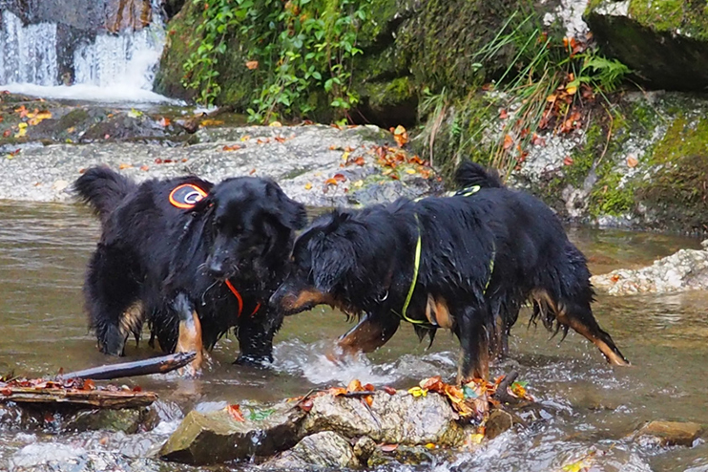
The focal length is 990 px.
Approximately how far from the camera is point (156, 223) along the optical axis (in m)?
5.72

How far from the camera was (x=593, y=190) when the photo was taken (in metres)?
10.3

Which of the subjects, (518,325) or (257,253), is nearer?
(257,253)

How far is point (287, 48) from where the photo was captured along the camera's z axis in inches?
557

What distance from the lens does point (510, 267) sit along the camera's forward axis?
223 inches

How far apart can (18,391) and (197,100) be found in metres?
11.5

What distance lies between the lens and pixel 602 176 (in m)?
10.3

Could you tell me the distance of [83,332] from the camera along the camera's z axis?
616 centimetres

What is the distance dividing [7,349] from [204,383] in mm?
1205

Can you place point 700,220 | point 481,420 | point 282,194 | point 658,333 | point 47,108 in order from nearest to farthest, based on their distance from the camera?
point 481,420 < point 282,194 < point 658,333 < point 700,220 < point 47,108

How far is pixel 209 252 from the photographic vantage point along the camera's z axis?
5.34m

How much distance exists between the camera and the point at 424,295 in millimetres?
5419

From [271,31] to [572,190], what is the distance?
6291 mm

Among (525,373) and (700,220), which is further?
(700,220)

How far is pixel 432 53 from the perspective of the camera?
11952 mm

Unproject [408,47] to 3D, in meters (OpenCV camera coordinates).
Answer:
(0.69, -2.38, 12.44)

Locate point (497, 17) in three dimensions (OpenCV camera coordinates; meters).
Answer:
(1.65, -2.50, 11.35)

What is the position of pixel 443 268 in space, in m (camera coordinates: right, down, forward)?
(0.48, 0.18, 5.36)

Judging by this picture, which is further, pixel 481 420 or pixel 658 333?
pixel 658 333

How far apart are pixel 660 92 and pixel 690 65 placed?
0.52 m

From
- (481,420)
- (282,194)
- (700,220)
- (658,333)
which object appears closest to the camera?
(481,420)

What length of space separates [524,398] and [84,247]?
4720mm

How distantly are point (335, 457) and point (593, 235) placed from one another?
5.88 metres
